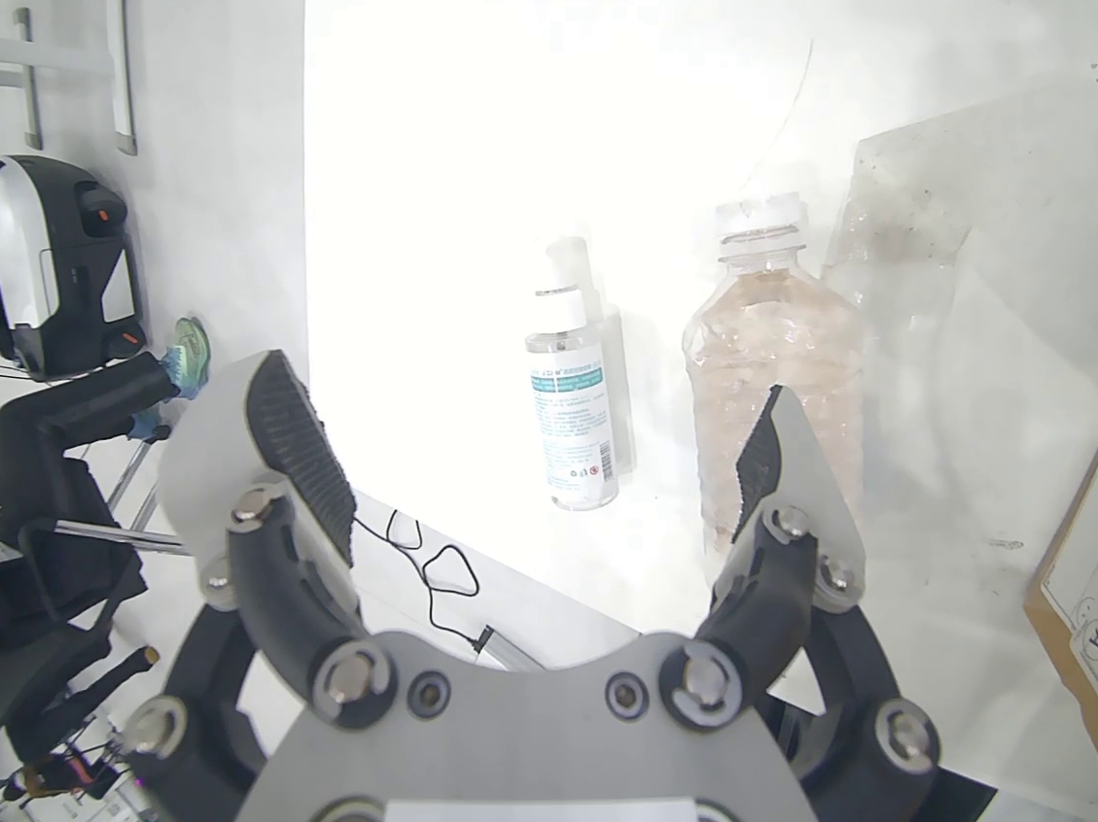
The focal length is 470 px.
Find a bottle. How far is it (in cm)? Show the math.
Position in the image: (771, 325)
Edge pixels: (693, 388), (860, 370)
Apparent size = √((860 - 693)² + (388 - 370)²) = 168 px
Real size ≈ 6.2 cm
Distance = focal length · real size / apparent size = 470 · 6.2 / 168 = 17.3 cm
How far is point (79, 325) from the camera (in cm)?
140.3
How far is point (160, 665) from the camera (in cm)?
273.9
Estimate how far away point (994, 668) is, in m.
0.211
